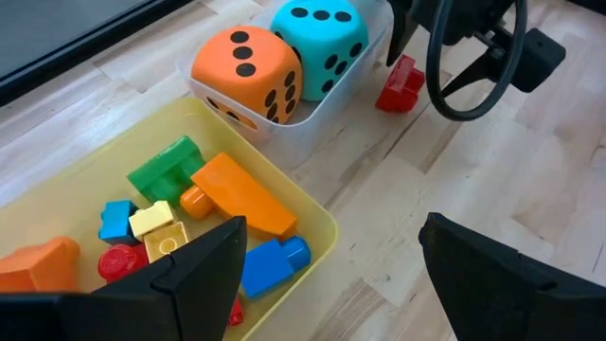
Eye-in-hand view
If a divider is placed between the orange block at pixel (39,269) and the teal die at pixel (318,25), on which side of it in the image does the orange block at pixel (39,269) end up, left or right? left
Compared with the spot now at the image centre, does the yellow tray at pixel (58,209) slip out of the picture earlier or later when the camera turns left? later
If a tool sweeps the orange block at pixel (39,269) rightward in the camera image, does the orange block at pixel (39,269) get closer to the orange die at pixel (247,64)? yes
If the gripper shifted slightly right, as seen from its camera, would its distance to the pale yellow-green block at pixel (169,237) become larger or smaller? larger
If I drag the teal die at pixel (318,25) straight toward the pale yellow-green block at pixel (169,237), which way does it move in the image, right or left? left
